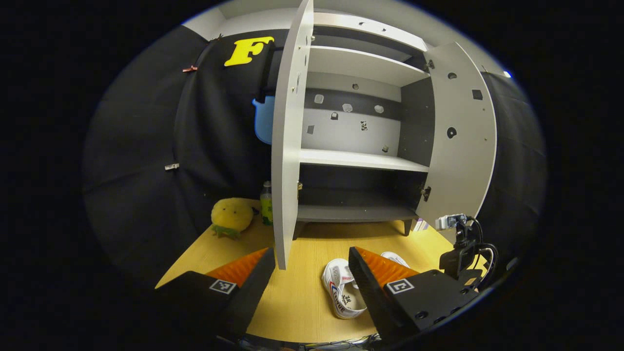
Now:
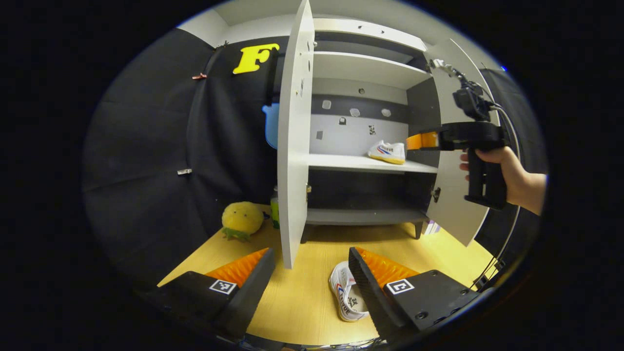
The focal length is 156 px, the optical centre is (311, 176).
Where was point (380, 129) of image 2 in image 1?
[372, 126]
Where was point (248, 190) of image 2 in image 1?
[237, 185]
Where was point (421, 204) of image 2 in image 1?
[411, 202]
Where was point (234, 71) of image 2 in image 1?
[225, 63]
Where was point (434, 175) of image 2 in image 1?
[424, 174]
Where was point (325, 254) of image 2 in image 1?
[316, 251]
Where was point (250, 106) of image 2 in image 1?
[240, 99]
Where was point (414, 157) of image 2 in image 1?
[405, 155]
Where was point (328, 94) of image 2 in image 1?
[321, 89]
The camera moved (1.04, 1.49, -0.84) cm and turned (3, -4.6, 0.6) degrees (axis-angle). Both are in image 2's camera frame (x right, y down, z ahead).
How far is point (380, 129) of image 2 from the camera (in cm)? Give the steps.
Same point in image 1: (372, 126)
Lens distortion: too large to triangulate
Depth by eye ≈ 66.2 cm
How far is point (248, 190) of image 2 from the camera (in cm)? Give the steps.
Same point in image 1: (237, 185)
Lens distortion: too large to triangulate
Depth by eye ≈ 84.5 cm
